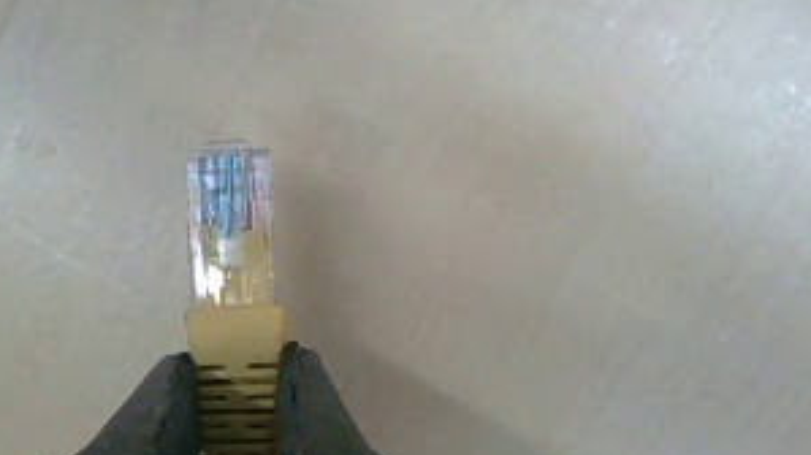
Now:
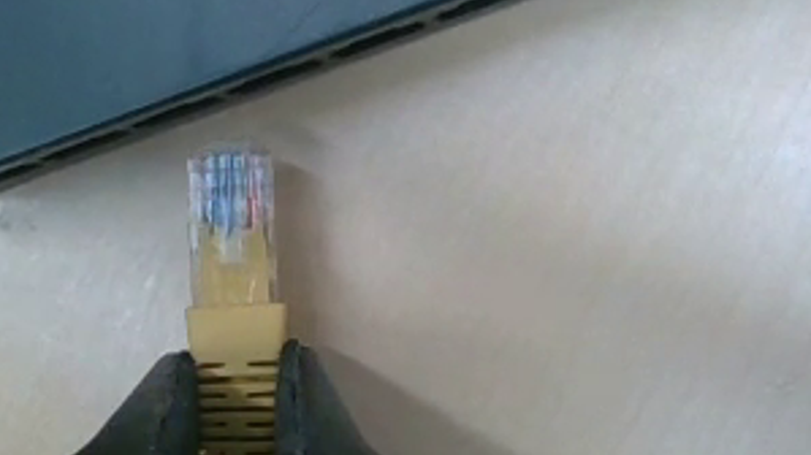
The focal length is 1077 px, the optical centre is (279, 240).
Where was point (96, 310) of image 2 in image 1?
[110, 232]
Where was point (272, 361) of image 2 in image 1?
on the gripper
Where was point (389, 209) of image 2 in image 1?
[396, 160]
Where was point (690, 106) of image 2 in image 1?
[677, 91]
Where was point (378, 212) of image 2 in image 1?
[386, 162]
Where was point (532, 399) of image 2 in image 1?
[510, 339]
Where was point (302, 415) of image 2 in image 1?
on the gripper
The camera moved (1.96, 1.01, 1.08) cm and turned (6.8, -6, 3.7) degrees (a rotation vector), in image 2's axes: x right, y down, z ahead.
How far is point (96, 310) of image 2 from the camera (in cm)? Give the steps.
Same point in image 1: (110, 232)
Lens distortion: small
With the camera's turn undone = (110, 232) rotated by (-6.8, 6, -3.7) degrees = (227, 367)
Parallax in x = 227 − 96 = 131 px
Pixels from centre = 227 − 279 = -52 px
Depth = (focal length × move right − pixels from centre × move ahead) / parallax = (1077 × 1.96 − (-52) × 1.08) / 131 = (2110.92 − (-56.16)) / 131 = 2167.08 / 131 = 16.5 cm
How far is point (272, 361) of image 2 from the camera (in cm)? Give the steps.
Same point in image 1: it moves with the camera, so can't triangulate
Estimated depth ≈ 14.5 cm
